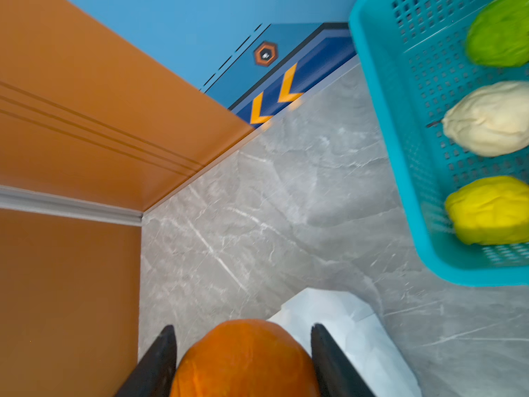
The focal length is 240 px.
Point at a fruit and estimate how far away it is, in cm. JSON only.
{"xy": [244, 373], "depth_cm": 7.4}
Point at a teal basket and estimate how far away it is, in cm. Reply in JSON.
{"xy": [409, 35], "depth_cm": 33.9}
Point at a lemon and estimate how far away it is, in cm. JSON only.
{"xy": [495, 214], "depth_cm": 21.8}
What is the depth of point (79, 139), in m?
0.542
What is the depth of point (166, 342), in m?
0.083
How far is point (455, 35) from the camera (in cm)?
31.9
